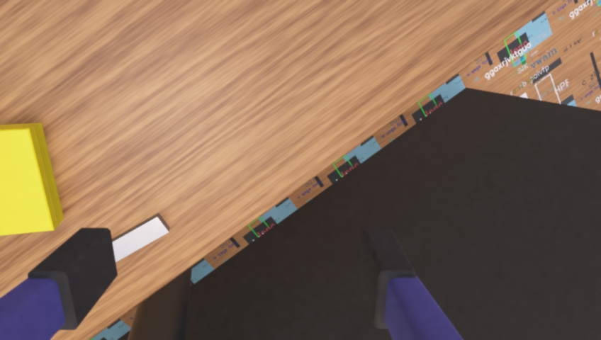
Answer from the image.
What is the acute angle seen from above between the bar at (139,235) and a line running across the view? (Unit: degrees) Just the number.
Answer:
27
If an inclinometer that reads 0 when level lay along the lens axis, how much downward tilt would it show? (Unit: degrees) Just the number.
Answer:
68
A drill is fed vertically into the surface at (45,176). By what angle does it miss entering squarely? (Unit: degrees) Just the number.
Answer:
90
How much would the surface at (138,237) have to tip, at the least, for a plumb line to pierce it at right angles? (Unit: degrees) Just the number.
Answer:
0
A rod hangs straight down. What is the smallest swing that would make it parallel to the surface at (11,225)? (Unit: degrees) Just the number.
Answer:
90
